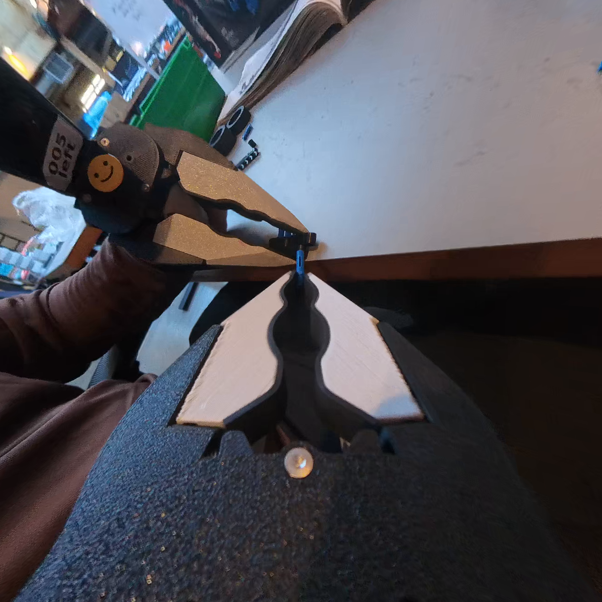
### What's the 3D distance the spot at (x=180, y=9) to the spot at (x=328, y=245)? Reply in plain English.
distance from the spot at (x=180, y=9) to the spot at (x=328, y=245) is roughly 865 mm

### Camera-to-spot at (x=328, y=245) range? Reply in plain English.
The camera's distance to the spot at (x=328, y=245) comes out to 176 mm.

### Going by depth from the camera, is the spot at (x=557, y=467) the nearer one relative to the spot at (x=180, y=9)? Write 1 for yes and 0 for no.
1

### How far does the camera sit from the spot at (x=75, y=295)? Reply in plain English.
From where the picture was taken, the spot at (x=75, y=295) is about 318 mm away.

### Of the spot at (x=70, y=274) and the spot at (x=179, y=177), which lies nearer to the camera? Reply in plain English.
Of the spot at (x=179, y=177) and the spot at (x=70, y=274), the one nearer the lens is the spot at (x=179, y=177).

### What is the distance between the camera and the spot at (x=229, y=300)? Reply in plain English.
The distance from the camera to the spot at (x=229, y=300) is 409 mm.

